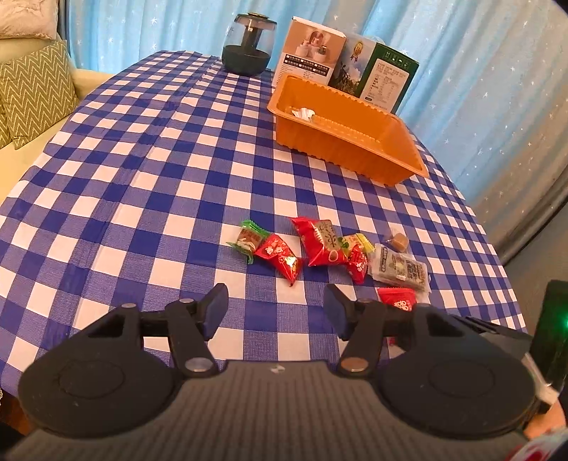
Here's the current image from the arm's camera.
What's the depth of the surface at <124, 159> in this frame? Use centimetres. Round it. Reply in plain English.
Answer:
Approximately 29 cm.
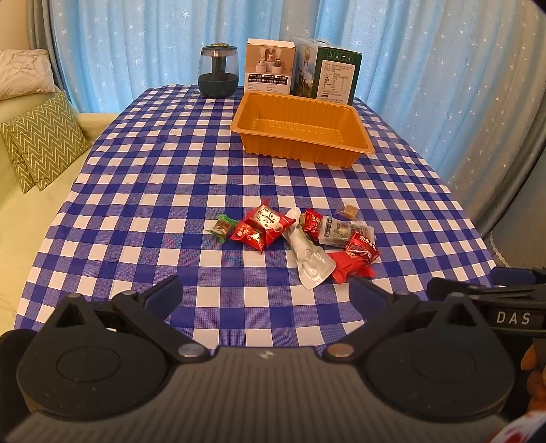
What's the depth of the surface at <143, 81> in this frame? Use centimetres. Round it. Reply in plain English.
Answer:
Approximately 98 cm.
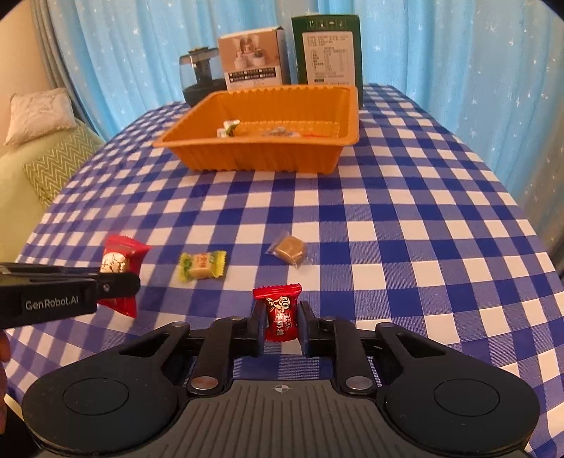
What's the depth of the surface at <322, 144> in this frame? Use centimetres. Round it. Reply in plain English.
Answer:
Approximately 27 cm.
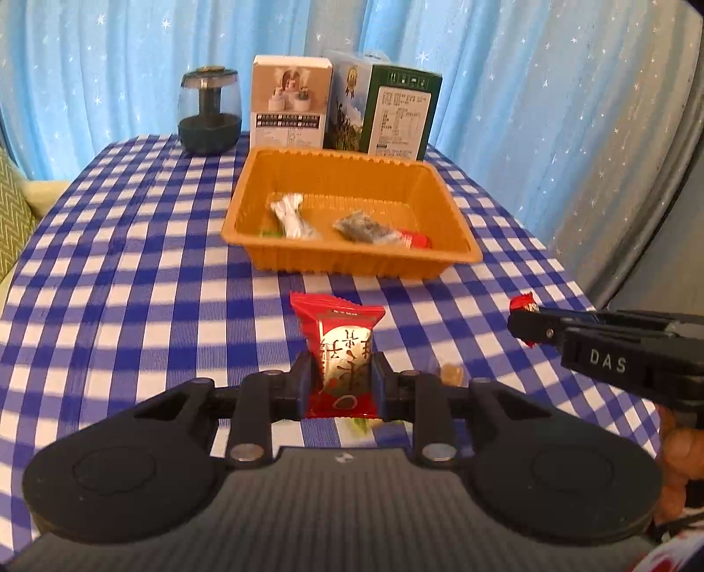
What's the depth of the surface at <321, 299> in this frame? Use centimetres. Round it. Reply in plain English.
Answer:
Approximately 17 cm.
